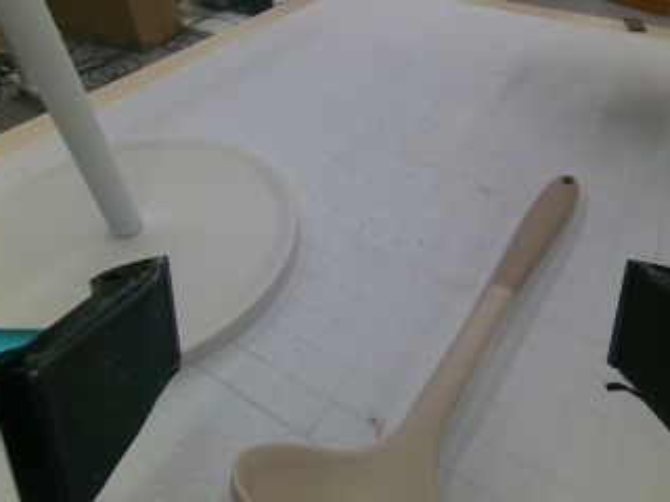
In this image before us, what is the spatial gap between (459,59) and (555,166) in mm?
227

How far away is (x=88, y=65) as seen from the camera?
1.968 metres

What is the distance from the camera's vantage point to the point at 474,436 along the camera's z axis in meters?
0.192

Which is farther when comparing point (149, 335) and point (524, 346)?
point (524, 346)

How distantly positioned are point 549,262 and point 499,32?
0.432 m

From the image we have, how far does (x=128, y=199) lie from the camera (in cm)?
26.5

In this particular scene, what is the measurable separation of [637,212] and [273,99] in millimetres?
322

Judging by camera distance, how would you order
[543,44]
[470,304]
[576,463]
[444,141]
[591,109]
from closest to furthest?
[576,463], [470,304], [444,141], [591,109], [543,44]

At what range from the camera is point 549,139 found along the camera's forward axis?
1.247 feet

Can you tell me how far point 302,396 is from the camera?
0.207 metres

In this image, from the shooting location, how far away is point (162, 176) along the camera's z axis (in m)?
0.319

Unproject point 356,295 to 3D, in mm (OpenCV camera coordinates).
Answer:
(12, 25, 252)

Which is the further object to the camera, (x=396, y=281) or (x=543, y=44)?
(x=543, y=44)

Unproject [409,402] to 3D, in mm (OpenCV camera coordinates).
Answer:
(34, 69, 204)

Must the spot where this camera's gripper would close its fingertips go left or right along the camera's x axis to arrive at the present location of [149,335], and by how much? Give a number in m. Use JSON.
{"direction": "left", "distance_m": 0.046}

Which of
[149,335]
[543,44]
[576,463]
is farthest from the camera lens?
[543,44]

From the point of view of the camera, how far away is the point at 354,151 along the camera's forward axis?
36.6 cm

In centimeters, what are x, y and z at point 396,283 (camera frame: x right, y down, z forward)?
(3.5, 1.8, 25.8)

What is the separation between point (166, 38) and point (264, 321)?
224.0 cm

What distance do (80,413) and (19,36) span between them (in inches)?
7.75

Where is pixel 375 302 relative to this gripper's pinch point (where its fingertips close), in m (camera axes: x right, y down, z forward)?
(0.009, 0.022, 0.136)

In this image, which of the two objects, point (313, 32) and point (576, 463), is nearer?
point (576, 463)

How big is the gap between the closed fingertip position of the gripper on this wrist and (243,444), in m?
0.121

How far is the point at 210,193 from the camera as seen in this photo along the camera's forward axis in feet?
1.003

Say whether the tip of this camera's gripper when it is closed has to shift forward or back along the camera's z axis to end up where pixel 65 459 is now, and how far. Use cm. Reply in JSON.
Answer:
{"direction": "back", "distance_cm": 5.4}

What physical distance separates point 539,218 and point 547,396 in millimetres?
116

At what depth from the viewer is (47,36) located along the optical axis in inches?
7.70
